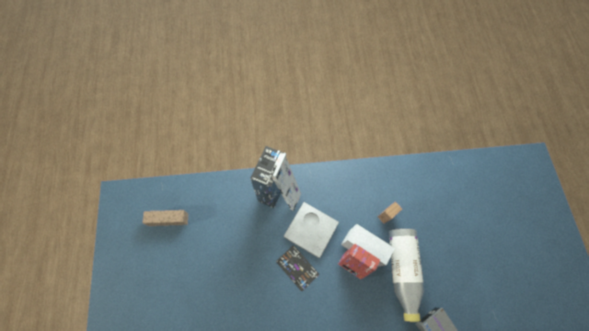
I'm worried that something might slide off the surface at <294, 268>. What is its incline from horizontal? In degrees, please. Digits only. 0
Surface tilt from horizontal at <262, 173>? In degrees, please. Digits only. 0
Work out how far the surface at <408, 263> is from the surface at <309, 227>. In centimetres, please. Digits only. 22.1
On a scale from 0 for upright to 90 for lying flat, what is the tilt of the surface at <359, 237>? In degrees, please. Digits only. 90
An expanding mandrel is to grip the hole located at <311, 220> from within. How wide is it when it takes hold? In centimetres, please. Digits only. 3.6
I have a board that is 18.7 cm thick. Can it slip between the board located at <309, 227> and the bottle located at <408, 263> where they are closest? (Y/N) N.
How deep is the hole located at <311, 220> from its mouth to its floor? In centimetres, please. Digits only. 0.9
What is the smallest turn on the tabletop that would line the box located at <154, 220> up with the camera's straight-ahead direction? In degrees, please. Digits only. 84
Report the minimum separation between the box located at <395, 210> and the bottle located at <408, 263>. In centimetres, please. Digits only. 2.1
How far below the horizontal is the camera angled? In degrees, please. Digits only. 70
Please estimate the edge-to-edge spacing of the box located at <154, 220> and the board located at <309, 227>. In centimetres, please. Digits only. 22.1
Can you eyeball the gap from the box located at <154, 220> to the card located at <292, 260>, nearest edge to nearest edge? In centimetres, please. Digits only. 21.8
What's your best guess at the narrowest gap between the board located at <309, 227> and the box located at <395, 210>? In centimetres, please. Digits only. 9.4
